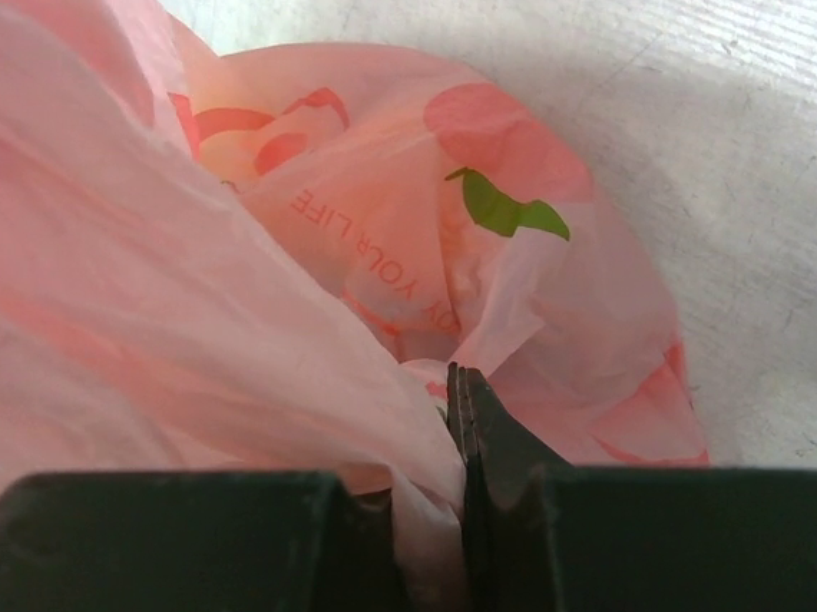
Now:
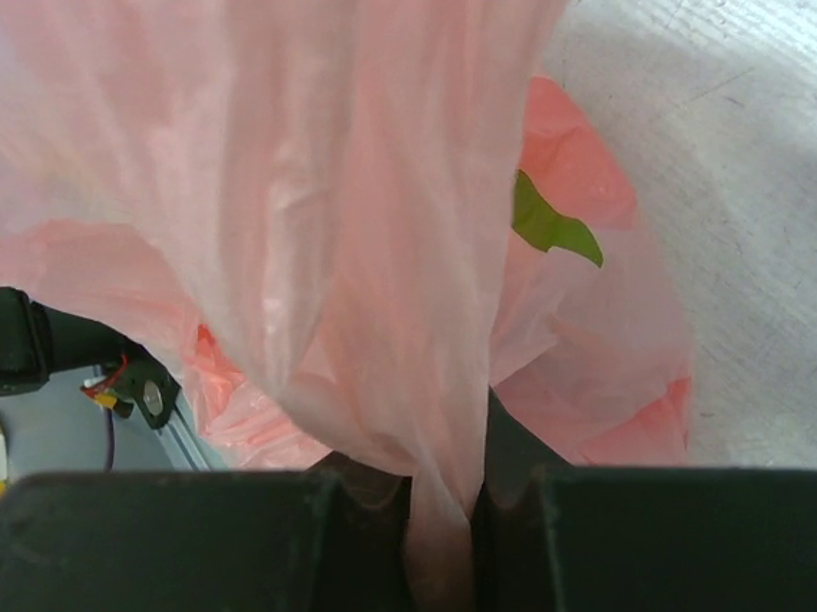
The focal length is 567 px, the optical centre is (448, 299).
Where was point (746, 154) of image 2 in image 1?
[673, 118]
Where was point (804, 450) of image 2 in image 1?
[796, 408]
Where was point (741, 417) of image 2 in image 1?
[727, 385]
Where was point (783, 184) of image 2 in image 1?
[714, 140]
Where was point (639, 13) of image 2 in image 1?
[549, 6]
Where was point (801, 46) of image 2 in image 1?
[700, 1]
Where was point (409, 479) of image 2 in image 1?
on the gripper
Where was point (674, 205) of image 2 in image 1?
[618, 183]
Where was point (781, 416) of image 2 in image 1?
[766, 376]
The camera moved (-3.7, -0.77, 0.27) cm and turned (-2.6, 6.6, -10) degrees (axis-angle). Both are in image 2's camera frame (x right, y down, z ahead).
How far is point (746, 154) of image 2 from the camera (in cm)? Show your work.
In image 1: (673, 118)
Lens distortion: small
Without the rotation = (673, 118) rotated by (2.6, -6.6, 10) degrees = (632, 133)
Parallax in x = 632 − 746 = -114 px
Pixels from centre = 632 − 448 = 184 px
Depth = (focal length × move right − pixels from centre × move ahead) / parallax = (567 × (-3.7) − 184 × 0.27) / (-114) = (-2097.9 − 49.68) / (-114) = -2147.58 / (-114) = 18.8 cm
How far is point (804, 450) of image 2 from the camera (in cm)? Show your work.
In image 1: (796, 408)
Lens distortion: small
Without the rotation = (796, 408) rotated by (2.6, -6.6, 10) degrees = (689, 425)
Parallax in x = 689 − 804 = -115 px
Pixels from centre = 689 − 448 = 241 px
Depth = (focal length × move right − pixels from centre × move ahead) / parallax = (567 × (-3.7) − 241 × 0.27) / (-115) = (-2097.9 − 65.07) / (-115) = -2162.97 / (-115) = 18.8 cm
